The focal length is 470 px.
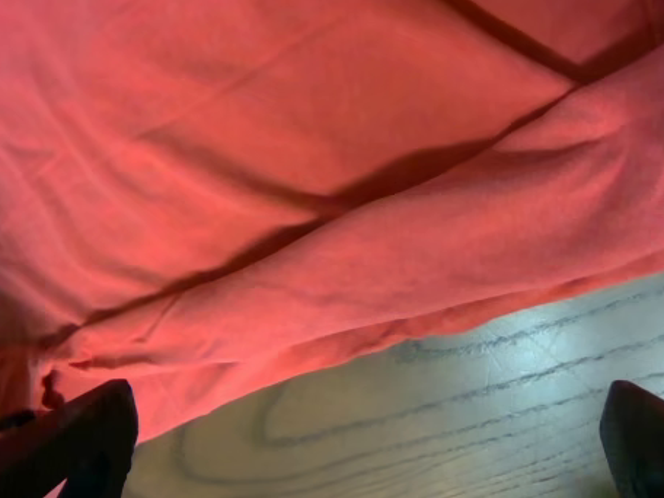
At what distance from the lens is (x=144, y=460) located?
401mm

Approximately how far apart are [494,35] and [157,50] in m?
0.179

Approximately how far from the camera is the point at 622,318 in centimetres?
19.2

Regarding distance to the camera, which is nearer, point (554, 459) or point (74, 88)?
point (554, 459)

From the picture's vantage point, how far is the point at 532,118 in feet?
0.606

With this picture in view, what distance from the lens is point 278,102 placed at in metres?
0.237

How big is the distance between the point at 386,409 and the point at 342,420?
3.2 centimetres

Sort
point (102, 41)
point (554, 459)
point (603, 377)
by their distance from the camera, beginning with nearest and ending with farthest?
1. point (603, 377)
2. point (554, 459)
3. point (102, 41)

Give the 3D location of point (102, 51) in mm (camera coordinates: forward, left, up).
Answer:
(282, 132, 114)

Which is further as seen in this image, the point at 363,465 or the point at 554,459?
the point at 363,465

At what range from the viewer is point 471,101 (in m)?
0.193

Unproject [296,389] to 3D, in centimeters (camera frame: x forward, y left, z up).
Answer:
(29.4, 2.1, -8.7)

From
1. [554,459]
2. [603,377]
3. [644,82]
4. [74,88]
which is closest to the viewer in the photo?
[644,82]

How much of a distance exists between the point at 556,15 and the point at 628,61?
0.031m

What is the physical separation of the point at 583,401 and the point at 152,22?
11.46 inches

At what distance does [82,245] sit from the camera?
348 millimetres

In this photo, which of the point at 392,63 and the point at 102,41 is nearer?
the point at 392,63

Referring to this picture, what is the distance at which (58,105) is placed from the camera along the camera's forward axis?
314 millimetres

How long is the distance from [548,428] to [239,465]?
0.720 feet

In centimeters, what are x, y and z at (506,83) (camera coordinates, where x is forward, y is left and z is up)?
(18.5, -7.0, 6.7)

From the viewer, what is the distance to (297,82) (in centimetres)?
22.8

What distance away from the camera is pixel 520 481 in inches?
9.46

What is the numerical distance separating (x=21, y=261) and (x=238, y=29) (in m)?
0.280
